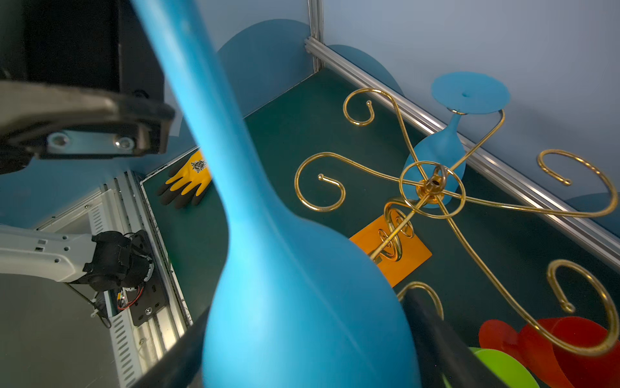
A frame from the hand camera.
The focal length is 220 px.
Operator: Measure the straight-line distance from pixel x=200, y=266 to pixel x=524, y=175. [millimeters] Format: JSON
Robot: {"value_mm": 758}
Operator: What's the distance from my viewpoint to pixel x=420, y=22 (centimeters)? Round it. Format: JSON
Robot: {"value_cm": 49}
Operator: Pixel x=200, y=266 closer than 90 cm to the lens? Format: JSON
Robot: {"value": true}
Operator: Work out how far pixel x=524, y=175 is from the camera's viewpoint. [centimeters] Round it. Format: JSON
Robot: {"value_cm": 48}
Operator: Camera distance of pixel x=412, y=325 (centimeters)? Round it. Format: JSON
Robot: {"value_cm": 8}
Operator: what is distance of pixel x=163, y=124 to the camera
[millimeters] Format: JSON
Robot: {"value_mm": 102}
